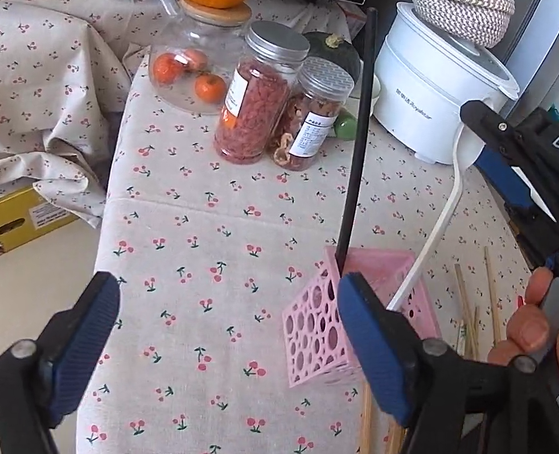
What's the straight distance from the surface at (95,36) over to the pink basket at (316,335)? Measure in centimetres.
43.3

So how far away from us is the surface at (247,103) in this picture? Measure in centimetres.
31.1

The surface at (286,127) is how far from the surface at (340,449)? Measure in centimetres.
31.5

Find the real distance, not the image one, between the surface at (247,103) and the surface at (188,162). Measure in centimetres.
9.0

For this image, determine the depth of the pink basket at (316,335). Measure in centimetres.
23.0

